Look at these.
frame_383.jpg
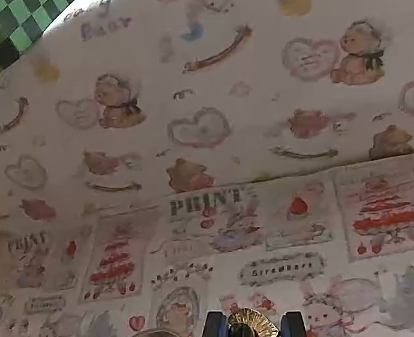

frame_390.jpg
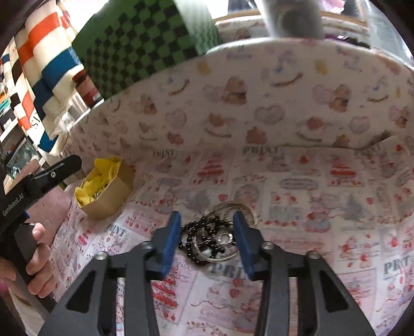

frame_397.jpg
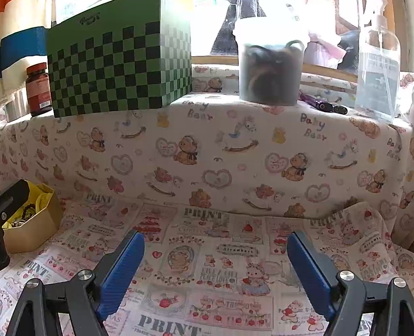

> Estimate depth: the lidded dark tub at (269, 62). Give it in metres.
about 0.203 m
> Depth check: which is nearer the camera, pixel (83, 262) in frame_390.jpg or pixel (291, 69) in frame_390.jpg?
pixel (291, 69) in frame_390.jpg
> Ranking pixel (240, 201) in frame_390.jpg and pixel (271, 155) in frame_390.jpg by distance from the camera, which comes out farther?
pixel (271, 155) in frame_390.jpg
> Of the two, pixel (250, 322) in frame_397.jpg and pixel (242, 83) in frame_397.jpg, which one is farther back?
pixel (242, 83) in frame_397.jpg
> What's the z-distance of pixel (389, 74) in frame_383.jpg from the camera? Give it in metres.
about 0.178 m
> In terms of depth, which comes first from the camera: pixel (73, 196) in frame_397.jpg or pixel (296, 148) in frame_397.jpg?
pixel (296, 148) in frame_397.jpg
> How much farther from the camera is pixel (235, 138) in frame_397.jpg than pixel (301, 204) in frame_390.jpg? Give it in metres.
0.092 m
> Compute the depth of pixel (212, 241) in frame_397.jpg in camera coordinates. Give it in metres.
about 0.222 m
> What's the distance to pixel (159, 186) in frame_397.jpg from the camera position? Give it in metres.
about 0.276 m
